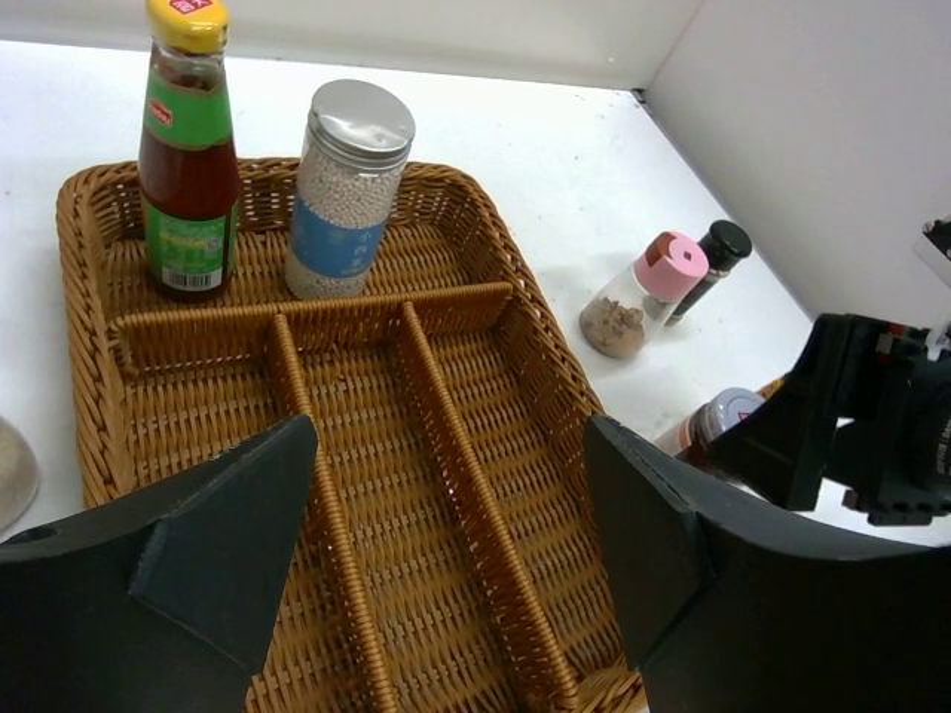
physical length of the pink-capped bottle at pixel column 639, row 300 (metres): 0.117
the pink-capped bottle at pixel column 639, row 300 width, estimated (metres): 0.053
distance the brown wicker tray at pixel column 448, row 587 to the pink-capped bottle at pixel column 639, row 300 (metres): 0.264
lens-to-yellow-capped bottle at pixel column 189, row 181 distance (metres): 0.304
